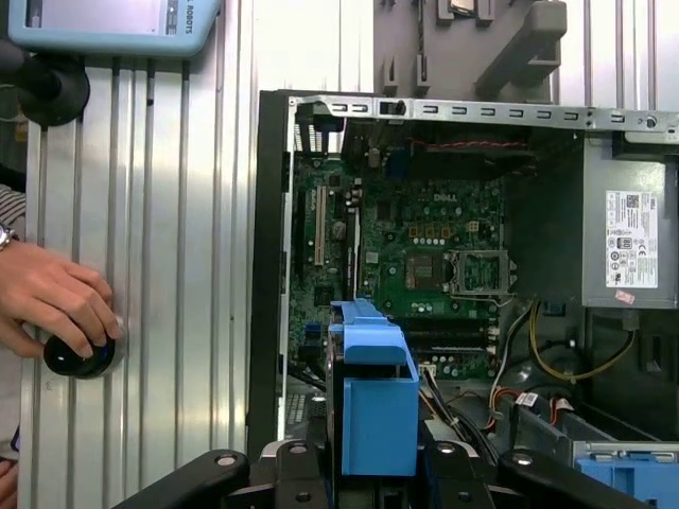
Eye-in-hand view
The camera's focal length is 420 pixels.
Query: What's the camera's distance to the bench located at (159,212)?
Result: 0.481 metres
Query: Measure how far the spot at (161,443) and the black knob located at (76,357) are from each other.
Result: 0.137 metres
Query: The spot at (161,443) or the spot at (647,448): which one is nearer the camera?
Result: The spot at (647,448)
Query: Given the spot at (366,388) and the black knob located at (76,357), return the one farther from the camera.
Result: The black knob located at (76,357)
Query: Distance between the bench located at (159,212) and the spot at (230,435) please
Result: 0.267 metres
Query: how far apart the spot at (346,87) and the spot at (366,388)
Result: 0.447 metres
